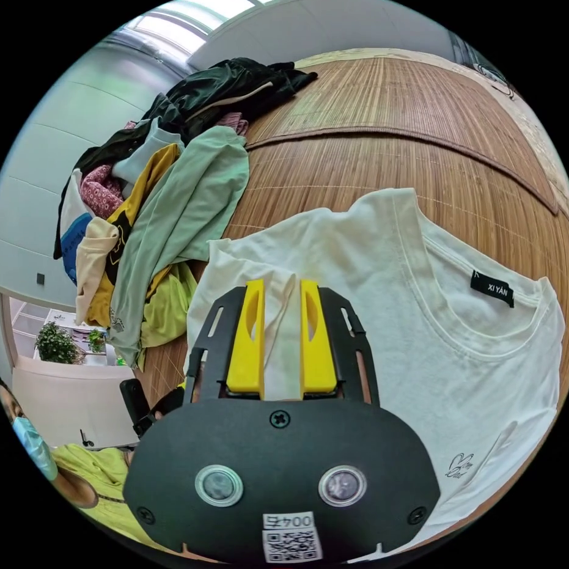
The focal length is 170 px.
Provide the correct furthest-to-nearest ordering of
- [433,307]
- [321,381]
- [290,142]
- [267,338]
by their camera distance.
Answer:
[290,142]
[267,338]
[433,307]
[321,381]

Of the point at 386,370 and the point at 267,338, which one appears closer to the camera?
the point at 386,370

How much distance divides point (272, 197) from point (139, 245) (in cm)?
27.4

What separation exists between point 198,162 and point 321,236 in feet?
0.852

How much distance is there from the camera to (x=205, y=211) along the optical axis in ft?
0.873

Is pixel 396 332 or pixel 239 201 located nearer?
pixel 396 332

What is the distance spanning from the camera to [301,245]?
0.187 m

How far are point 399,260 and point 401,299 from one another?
0.114 ft

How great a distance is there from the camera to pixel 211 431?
1.51 inches

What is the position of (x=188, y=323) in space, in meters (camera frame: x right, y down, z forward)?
(-0.148, 0.059, 0.234)

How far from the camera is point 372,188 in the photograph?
0.164 meters

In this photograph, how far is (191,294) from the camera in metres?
0.275

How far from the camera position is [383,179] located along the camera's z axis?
0.521 feet

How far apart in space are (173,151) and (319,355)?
1.279ft

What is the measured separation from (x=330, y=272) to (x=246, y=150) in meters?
0.343

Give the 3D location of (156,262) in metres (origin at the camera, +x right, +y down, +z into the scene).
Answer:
(-0.238, -0.043, 0.264)

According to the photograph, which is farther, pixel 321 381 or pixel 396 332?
pixel 396 332

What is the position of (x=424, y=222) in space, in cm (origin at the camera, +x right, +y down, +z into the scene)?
(13.8, -6.2, 12.8)

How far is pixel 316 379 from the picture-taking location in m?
0.061

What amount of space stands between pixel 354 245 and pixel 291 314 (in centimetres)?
9.6

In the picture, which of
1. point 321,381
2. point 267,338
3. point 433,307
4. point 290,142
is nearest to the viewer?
point 321,381

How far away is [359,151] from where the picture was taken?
0.179m

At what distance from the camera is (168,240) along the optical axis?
26.2cm
